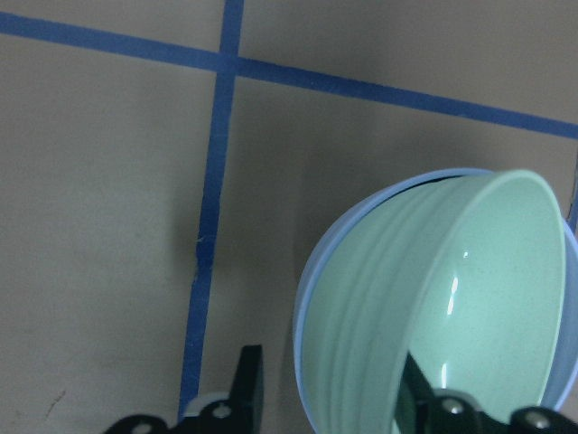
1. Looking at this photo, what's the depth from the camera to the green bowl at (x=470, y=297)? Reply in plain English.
From the viewpoint of this photo, the green bowl at (x=470, y=297) is 0.246 m away.
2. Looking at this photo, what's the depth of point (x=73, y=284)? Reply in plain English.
From the viewpoint of this photo, point (x=73, y=284) is 0.216 m away.
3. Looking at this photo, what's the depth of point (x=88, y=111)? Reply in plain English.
From the viewpoint of this photo, point (x=88, y=111) is 0.209 m away.
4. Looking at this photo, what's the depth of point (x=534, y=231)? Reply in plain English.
From the viewpoint of this photo, point (x=534, y=231) is 0.207 m away.
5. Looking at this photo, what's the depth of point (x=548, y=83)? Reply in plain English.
From the viewpoint of this photo, point (x=548, y=83) is 0.269 m away.
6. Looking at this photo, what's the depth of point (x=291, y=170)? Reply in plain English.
From the viewpoint of this photo, point (x=291, y=170) is 0.235 m away.
